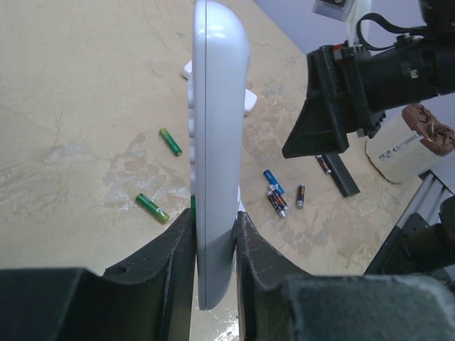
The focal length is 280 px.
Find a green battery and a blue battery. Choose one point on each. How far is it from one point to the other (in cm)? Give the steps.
Green battery: at (171, 142), depth ≈ 37.1 cm
Blue battery: at (267, 173), depth ≈ 41.9 cm
Offset across the image ≈ 14.1 cm
Depth offset = 41.9 - 37.1 = 4.8 cm
Total distance = √(offset across the image² + depth offset²) = √(14.1² + 4.8²) = 14.9 cm
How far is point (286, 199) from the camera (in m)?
0.418
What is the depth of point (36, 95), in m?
0.331
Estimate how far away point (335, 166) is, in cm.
49.7
